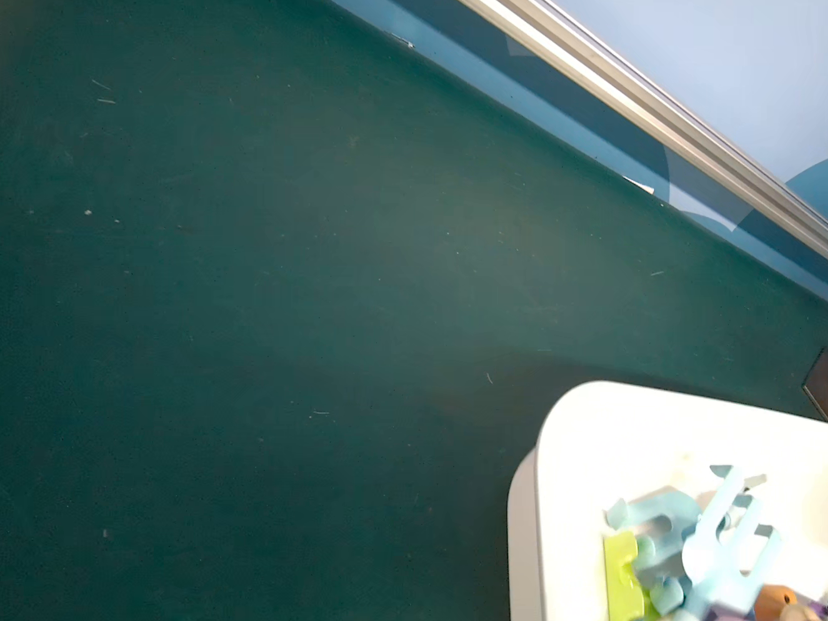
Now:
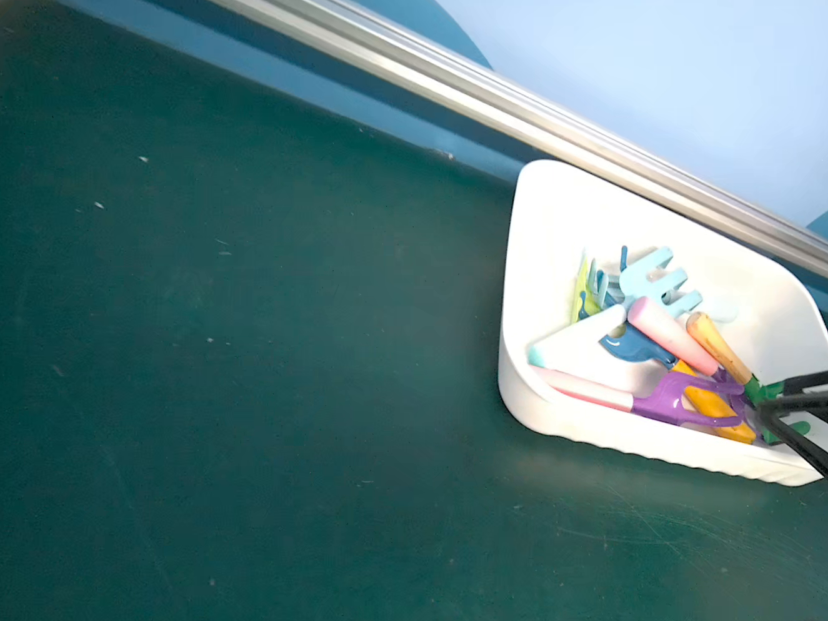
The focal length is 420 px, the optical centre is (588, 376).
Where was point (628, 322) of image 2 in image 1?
moved
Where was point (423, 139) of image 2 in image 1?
[377, 19]
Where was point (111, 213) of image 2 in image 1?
out of view
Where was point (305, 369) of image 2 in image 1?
[233, 267]
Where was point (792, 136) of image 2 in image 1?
[781, 83]
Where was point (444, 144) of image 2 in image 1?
[404, 29]
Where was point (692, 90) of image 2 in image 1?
[689, 12]
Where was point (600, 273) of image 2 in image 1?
moved
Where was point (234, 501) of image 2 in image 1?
[135, 425]
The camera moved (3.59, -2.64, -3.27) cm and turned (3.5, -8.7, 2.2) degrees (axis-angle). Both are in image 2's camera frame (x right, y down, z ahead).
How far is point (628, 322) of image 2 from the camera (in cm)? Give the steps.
Same point in image 1: it moved, so can't triangulate
Estimated depth ≈ 35.9 cm
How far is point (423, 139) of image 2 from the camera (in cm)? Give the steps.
Same point in image 1: (377, 19)
Lens distortion: small, but non-square pixels can throw off triangulation
Estimated depth ≈ 41.1 cm
